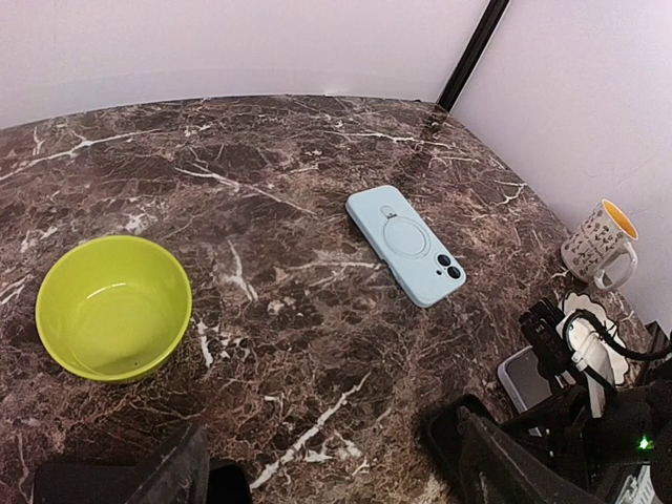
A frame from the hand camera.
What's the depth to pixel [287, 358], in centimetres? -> 27.9 centimetres.
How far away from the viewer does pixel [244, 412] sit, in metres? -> 0.240 metres.
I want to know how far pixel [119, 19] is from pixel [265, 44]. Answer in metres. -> 0.238 metres.
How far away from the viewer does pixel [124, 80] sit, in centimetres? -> 42.9 centimetres.
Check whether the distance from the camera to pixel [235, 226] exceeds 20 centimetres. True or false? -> True.
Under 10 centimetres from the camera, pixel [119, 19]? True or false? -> False.
